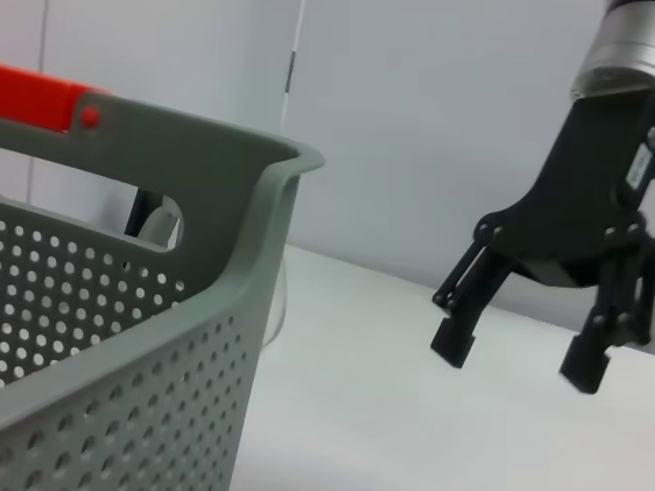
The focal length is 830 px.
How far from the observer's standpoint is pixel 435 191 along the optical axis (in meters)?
0.885

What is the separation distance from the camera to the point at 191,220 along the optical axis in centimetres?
36.0

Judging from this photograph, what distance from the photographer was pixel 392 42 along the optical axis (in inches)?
34.02

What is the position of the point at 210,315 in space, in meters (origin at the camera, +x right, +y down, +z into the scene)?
(-0.034, 0.020, 0.239)

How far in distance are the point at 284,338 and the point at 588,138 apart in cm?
34.1

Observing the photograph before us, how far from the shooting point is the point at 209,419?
0.283m

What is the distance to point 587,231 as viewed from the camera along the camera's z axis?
0.359 meters

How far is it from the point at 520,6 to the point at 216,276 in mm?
574

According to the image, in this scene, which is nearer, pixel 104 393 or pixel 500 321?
pixel 104 393

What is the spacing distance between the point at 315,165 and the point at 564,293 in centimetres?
63.2

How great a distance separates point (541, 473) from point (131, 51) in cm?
42.3

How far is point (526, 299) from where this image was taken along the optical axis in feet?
2.897

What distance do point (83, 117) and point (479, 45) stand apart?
556 mm

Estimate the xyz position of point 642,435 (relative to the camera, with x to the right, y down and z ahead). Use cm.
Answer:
(22.6, 13.7, 61.6)

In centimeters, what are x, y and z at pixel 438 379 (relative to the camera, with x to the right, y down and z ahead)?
(8.5, 10.3, 64.1)

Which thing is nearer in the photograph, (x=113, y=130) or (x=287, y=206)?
(x=287, y=206)

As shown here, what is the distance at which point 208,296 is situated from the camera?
0.247 metres

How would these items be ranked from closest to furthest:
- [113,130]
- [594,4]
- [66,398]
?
1. [66,398]
2. [113,130]
3. [594,4]

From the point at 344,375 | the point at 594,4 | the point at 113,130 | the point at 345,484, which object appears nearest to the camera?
the point at 113,130

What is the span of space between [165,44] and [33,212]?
0.331 meters

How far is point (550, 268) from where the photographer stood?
0.368 m

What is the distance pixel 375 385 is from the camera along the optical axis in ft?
1.988

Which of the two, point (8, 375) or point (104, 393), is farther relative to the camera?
point (8, 375)
